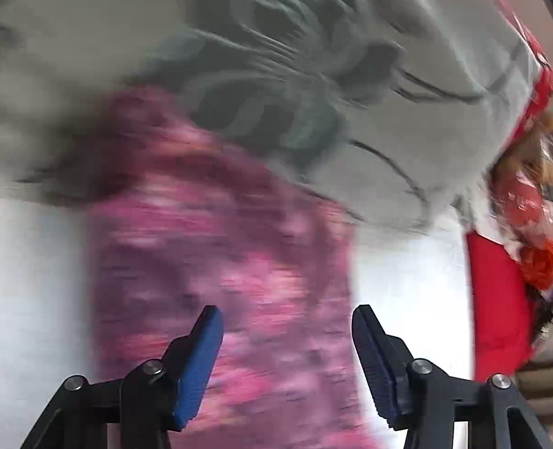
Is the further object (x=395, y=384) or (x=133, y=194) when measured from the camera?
(x=133, y=194)

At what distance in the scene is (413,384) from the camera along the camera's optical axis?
64 mm

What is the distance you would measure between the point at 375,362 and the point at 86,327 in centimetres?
18.1

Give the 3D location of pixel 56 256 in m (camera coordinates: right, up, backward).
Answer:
(-0.156, -0.020, -0.158)

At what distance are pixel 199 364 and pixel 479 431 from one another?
0.288 ft

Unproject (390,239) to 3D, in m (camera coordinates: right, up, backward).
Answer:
(0.145, -0.018, -0.346)

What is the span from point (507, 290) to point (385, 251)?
1.578 ft

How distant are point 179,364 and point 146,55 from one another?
0.136 m

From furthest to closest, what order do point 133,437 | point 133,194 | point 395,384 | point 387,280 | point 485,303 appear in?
point 485,303 > point 387,280 > point 133,194 > point 395,384 > point 133,437

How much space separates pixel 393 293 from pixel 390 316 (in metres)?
0.029

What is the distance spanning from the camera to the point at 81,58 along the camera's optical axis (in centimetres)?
10.0

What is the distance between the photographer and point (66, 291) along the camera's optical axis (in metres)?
0.155

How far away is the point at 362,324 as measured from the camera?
0.097 meters

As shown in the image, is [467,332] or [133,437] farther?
[467,332]

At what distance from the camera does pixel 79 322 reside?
0.505 ft

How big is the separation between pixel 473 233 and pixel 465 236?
38 millimetres

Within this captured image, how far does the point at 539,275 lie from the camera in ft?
1.768

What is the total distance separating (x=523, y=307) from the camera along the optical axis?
552mm

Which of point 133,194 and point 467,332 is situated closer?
point 133,194

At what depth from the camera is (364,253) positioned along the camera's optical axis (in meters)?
0.316

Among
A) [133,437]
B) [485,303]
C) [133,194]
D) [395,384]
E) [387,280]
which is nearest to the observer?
[133,437]

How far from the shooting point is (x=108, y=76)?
11.4cm

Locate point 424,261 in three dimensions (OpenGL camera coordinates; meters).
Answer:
(0.212, -0.051, -0.371)
